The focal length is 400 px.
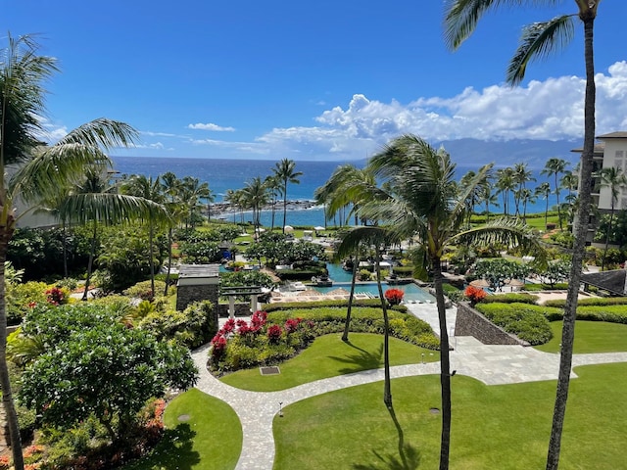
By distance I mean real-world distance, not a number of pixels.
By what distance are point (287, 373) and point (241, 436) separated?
4.40m

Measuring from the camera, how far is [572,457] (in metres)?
11.4

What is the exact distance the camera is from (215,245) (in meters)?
44.8

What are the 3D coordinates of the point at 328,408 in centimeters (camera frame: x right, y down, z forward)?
(53, 607, 1403)

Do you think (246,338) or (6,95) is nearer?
(6,95)

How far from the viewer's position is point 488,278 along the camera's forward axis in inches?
1377

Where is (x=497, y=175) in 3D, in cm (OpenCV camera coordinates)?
(478, -154, 1046)

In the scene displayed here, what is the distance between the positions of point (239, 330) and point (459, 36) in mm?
14941

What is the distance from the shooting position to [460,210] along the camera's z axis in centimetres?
971

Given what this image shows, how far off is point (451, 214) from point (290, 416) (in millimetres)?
8783

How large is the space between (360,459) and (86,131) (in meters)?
11.0

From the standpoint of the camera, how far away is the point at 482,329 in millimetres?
21938

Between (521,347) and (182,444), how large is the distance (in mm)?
15525

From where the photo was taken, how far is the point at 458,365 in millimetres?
17203

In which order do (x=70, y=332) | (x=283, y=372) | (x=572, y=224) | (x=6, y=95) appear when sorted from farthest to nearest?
(x=572, y=224) > (x=283, y=372) > (x=70, y=332) > (x=6, y=95)

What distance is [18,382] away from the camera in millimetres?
10273

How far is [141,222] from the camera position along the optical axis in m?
10.1

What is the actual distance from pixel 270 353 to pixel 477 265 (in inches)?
992

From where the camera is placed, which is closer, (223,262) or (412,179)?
(412,179)

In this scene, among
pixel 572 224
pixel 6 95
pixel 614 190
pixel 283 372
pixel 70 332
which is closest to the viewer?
pixel 6 95

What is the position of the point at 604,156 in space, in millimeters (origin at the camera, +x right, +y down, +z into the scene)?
(33938, -9183, 46844)

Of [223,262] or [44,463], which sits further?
[223,262]

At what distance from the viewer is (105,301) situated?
23.9 metres
